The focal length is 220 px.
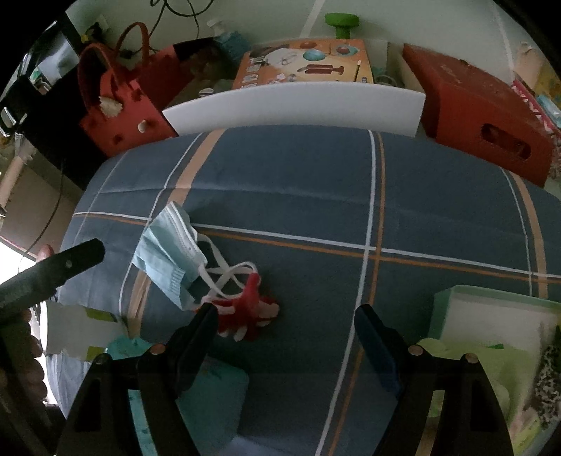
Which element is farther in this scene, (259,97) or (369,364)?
(259,97)

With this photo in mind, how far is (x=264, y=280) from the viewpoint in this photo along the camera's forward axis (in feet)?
0.553

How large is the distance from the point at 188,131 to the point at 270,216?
27.2cm

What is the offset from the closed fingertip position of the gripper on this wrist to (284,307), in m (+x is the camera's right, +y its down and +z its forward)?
(-0.001, 0.008, 0.029)

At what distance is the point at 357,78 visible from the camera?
23.2 centimetres

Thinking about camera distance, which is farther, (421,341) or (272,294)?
(272,294)

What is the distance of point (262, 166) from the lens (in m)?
0.215

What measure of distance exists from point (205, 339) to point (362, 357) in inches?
4.24

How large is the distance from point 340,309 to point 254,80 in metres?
0.364

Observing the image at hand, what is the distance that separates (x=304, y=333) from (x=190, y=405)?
95 mm

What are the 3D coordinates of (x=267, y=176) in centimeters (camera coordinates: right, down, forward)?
(-1.6, -7.0, 20.8)

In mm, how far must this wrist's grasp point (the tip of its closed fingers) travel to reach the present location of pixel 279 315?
31

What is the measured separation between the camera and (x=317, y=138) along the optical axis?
22.0 centimetres

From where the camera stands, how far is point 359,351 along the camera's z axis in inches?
5.30

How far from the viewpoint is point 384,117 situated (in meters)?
0.224

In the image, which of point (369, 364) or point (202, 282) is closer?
point (369, 364)

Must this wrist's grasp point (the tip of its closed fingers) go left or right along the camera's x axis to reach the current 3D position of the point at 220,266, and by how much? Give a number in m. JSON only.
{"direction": "left", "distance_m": 0.055}

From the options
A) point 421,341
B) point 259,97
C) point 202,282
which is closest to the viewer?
point 421,341

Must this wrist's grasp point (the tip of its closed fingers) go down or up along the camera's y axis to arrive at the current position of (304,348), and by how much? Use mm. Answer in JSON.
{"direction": "down", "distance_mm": 37}

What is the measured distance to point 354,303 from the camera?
14.8cm

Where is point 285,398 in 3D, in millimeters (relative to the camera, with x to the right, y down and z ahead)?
(1, 111, 131)

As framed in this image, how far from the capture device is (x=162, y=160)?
0.265 metres

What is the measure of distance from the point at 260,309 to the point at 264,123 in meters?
0.259

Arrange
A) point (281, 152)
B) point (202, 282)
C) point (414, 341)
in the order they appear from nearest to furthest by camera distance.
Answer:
point (414, 341), point (202, 282), point (281, 152)

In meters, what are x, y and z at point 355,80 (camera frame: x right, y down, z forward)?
(0.105, -0.243, 0.232)

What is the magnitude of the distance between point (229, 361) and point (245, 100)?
1.022 ft

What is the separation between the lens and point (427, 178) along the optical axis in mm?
174
